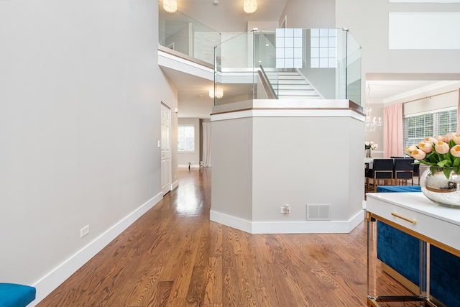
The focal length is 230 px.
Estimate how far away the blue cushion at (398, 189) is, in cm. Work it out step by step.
Opposite edges: (376, 188), (420, 188)
Real size ≈ 38.3 cm
Size in pixels = 420 − 376 = 44 px
Depth = focal length × real size / size in pixels = 230 × 38.3 / 44 = 200.2 cm
